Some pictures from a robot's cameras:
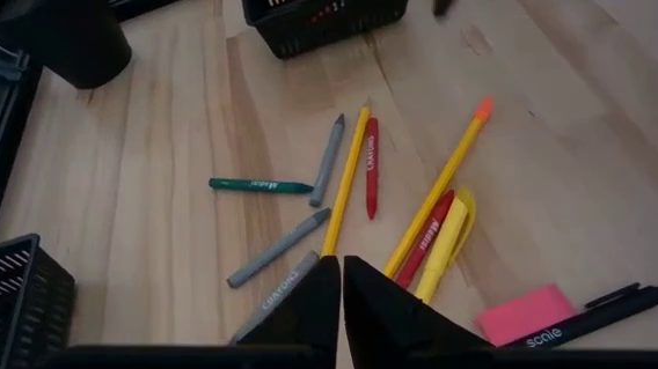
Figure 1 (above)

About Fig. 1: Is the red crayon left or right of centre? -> Right.
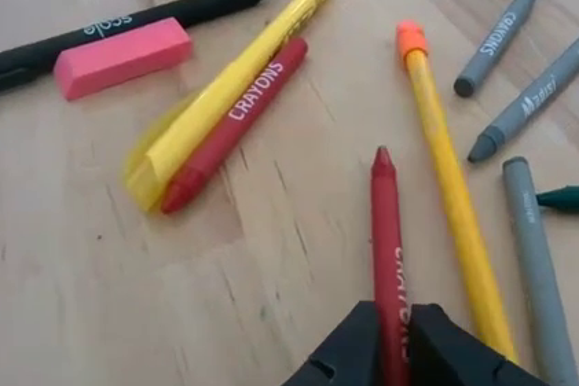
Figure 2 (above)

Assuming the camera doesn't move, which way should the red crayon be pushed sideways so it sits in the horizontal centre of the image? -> Left.
